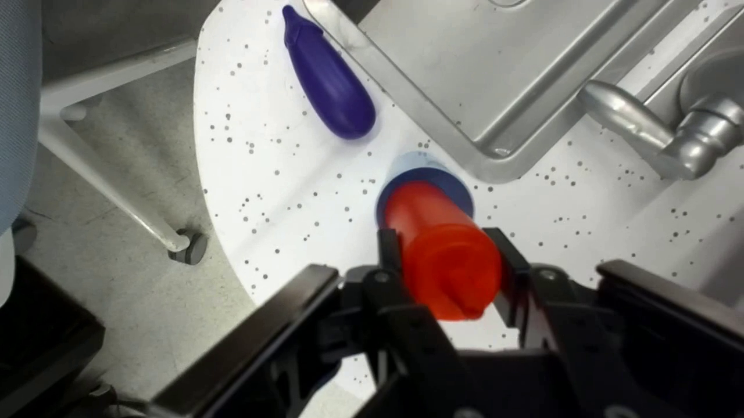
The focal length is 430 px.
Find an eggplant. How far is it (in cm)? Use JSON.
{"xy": [332, 84], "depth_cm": 23.8}
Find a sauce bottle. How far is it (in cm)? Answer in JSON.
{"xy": [445, 249], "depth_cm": 13.9}
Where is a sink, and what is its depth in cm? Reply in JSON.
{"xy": [494, 69], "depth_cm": 31.6}
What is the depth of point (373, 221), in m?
0.273
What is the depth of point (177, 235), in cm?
77.5
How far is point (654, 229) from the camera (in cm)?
27.1
